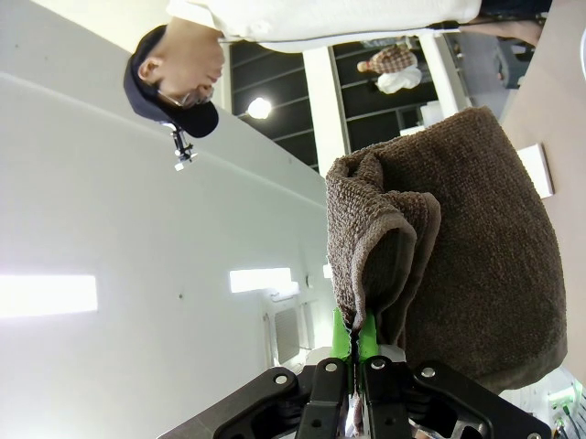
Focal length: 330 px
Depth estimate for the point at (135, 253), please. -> 177.3 centimeters or so.
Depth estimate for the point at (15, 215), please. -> 113.3 centimeters or so.
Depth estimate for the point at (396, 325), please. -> 12.8 centimeters or so.
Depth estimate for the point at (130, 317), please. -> 165.6 centimeters or so.
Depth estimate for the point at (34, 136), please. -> 125.4 centimeters or so.
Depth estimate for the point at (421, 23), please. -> 47.9 centimeters or so.
